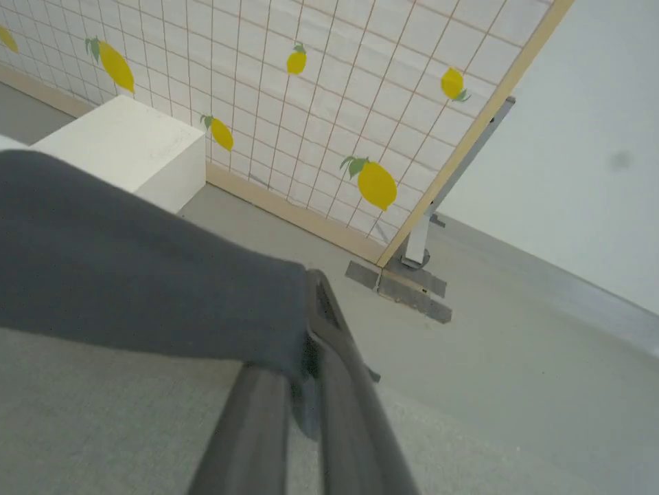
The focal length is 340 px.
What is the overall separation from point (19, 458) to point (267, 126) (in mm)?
600

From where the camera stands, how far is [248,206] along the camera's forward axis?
31.99 inches

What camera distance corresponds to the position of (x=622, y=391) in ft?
2.655

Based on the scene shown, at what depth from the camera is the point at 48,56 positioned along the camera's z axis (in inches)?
27.40

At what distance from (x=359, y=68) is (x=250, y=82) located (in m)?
0.201

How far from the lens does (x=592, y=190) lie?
28.38 inches

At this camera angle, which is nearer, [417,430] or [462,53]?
[417,430]

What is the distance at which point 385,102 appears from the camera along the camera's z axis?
0.543 meters

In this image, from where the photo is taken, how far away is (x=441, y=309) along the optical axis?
79.8 centimetres

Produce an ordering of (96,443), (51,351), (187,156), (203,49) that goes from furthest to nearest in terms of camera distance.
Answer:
(187,156), (203,49), (51,351), (96,443)

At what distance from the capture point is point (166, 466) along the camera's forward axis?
175mm

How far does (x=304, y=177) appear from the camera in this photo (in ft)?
2.294

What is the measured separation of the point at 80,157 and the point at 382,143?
54.5cm

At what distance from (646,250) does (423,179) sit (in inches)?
21.56

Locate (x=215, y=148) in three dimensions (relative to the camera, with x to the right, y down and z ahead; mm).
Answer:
(-251, -218, 726)

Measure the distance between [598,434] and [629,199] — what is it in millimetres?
474

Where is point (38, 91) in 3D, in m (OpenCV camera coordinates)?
(-0.759, -0.412, 0.786)

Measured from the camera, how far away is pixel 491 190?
0.790 m

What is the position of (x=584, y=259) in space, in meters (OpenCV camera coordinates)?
(0.584, 0.028, 0.836)

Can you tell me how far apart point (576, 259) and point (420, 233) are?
0.367 metres

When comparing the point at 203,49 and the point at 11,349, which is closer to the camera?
the point at 11,349

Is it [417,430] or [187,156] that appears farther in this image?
[187,156]

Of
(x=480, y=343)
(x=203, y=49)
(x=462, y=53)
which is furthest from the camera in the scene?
(x=480, y=343)
